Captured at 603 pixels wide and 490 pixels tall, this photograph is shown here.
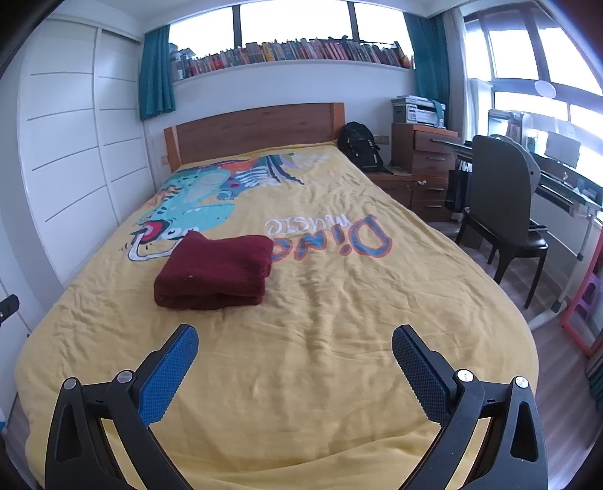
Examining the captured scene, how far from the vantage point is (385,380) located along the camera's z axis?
29.7 cm

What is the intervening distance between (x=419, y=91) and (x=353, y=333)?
227.8 centimetres

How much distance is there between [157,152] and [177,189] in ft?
2.789

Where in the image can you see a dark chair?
[501,207]

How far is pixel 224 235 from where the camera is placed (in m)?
0.730

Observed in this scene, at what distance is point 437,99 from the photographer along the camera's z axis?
151.2 cm

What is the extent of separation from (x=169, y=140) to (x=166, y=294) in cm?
187.4

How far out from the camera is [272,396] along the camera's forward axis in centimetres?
29.6

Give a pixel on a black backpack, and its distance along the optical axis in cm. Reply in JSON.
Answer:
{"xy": [360, 145], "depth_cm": 166.1}

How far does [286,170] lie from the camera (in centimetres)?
139.8

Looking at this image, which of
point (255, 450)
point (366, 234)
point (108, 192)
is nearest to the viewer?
point (255, 450)

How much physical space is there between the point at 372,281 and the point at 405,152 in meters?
1.692

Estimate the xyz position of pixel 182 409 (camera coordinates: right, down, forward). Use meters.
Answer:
(-0.176, 0.237, 0.270)

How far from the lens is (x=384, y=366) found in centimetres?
31.7

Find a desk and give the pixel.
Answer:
(551, 176)

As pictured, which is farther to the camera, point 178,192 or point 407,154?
point 407,154

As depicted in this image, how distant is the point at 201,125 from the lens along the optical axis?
1.645 m

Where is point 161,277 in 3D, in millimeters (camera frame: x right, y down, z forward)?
(-285, 46, 429)

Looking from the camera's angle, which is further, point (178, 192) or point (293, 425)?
point (178, 192)

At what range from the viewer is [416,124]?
1.521 meters
